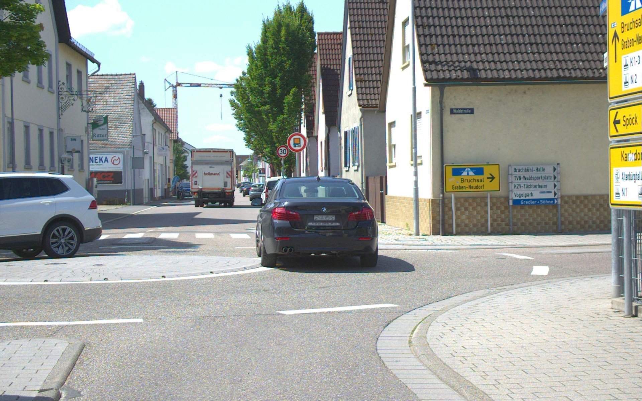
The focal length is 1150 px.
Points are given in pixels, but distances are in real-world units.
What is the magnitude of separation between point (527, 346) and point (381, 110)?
32.1 metres

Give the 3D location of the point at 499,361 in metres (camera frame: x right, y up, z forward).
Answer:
(1.47, -1.34, 9.33)

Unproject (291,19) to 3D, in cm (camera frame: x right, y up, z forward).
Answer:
(-132, 846, 5499)

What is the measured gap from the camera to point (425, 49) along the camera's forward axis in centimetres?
3055

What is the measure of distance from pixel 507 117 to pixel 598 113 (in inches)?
91.5

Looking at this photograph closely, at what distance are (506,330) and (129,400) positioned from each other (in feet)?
14.9

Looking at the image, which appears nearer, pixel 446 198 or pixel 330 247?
pixel 330 247

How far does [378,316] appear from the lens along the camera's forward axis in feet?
41.0

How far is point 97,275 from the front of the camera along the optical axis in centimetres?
1674

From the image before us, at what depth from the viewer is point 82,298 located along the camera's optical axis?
14.4 meters

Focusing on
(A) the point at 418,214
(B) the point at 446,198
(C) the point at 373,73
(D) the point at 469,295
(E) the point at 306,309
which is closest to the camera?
(E) the point at 306,309

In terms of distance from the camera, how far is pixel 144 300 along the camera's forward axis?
13988mm

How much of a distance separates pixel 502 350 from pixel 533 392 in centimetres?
178

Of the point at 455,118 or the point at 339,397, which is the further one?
the point at 455,118

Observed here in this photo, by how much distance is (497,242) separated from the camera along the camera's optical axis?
25862 millimetres

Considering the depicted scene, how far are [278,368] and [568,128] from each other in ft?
67.7

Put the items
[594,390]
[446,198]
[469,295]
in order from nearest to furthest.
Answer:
1. [594,390]
2. [469,295]
3. [446,198]

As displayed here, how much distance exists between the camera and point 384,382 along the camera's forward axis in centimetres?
863

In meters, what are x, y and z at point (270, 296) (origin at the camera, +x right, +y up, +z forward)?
(-0.61, -1.26, 14.46)

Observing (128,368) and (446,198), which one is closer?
(128,368)

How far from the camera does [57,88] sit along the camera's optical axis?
48.7 meters

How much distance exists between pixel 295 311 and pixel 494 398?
17.2ft

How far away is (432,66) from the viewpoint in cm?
2838
